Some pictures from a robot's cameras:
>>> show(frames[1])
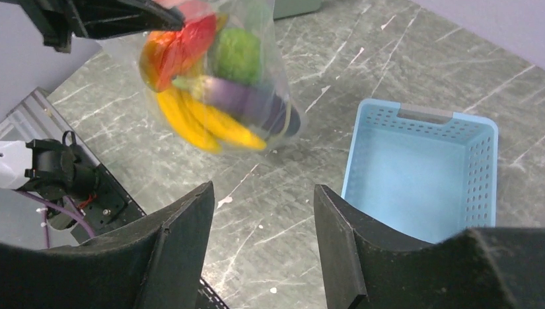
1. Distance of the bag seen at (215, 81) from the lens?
312 mm
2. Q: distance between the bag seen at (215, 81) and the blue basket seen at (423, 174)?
396 mm
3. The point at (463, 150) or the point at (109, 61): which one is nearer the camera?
the point at (463, 150)
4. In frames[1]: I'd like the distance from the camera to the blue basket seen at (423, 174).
501 mm
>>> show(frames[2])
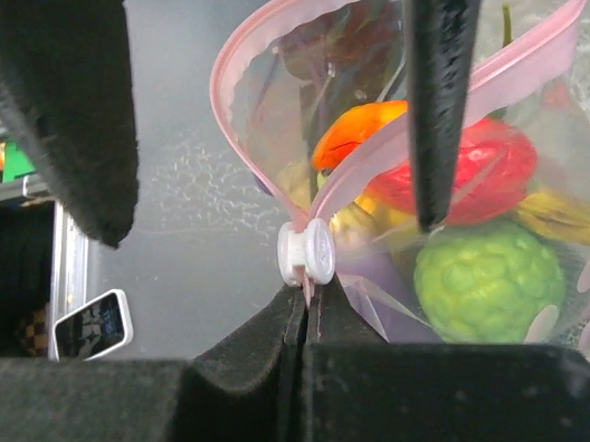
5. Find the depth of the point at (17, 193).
827 mm
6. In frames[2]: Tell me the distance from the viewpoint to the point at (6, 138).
910 mm
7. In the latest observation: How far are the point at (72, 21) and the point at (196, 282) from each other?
551 mm
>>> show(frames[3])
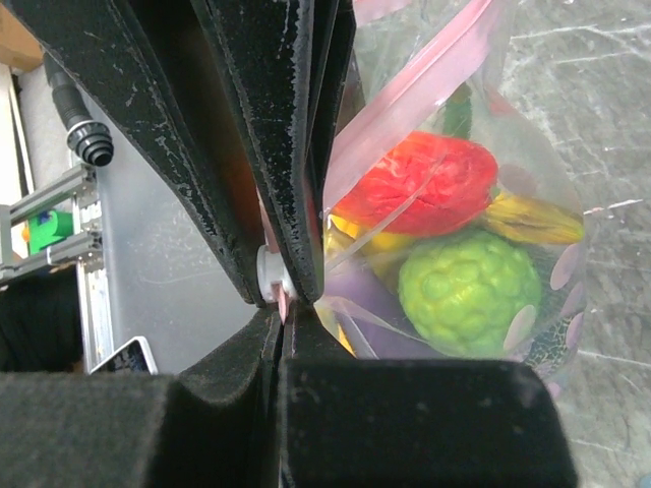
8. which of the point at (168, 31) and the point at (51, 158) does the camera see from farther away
the point at (51, 158)
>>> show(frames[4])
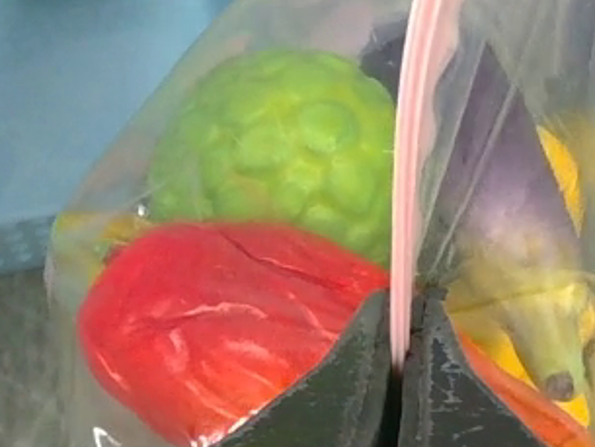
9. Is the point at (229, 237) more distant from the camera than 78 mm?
yes
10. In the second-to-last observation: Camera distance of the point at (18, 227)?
902 mm
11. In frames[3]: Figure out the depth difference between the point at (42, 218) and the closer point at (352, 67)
337 mm
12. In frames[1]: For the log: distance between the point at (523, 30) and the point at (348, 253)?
663 mm
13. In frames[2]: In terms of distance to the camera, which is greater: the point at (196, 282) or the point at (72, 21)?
the point at (196, 282)
